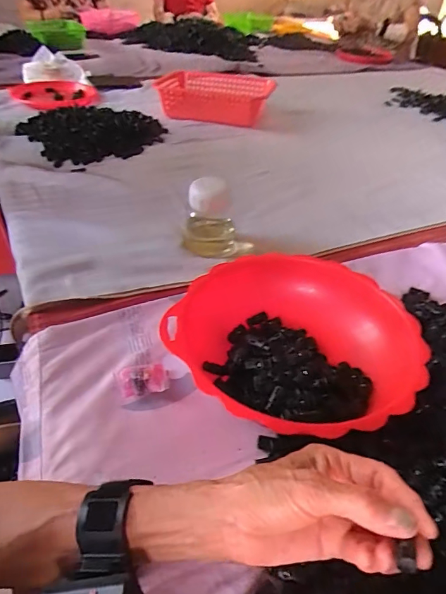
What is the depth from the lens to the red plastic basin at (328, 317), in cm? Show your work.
Edge pixels: (173, 305), (415, 403)
Real span parallel to the image plane ≈ 27.9 cm
Span in the image = √((415 - 173)² + (403 - 305)²) = 261 px
Focal length ≈ 420 px
Depth = focal length × real span / span in the image = 420 × 27.9 / 261 = 44.9 cm
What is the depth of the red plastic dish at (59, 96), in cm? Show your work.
Edge pixels: (12, 99), (96, 89)
Real span parallel to the image plane ≈ 23.3 cm
Span in the image = √((96 - 12)² + (99 - 89)²) = 85 px
Depth = focal length × real span / span in the image = 420 × 23.3 / 85 = 115.1 cm
